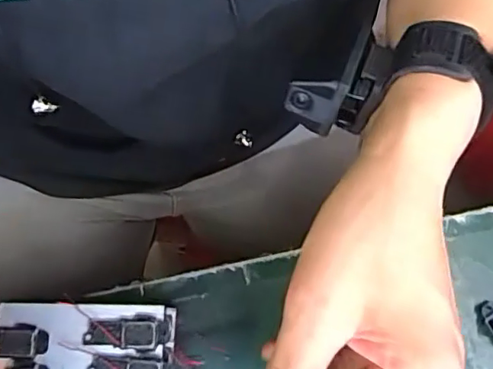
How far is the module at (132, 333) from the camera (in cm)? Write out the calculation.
Opposite edges: (84, 333), (170, 337)
Actual size: about 4.3 cm
Size in the image = sqrt((170 - 84)^2 + (337 - 333)^2) = 86 px
Focal length: about 540 px
Depth = focal length * actual size / size in the image = 540 * 4.3 / 86 = 27.0 cm
